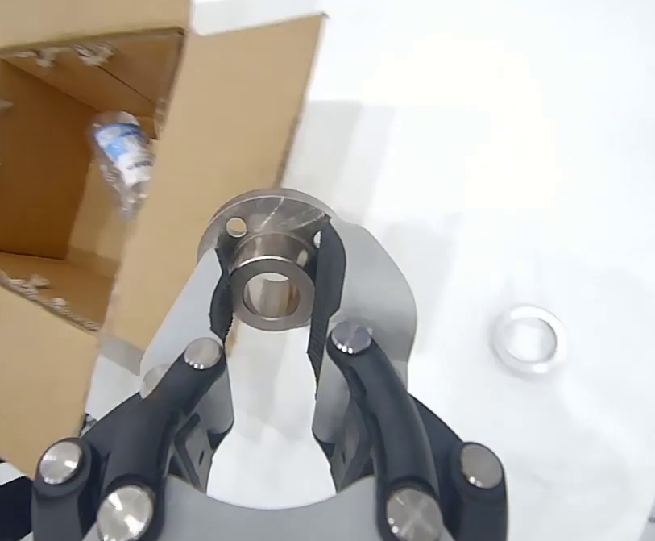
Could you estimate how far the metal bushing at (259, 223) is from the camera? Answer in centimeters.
12.6 cm
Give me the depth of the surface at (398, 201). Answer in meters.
0.365 m
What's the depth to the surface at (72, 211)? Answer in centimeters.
49.7 cm
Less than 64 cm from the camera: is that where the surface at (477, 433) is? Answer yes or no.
yes
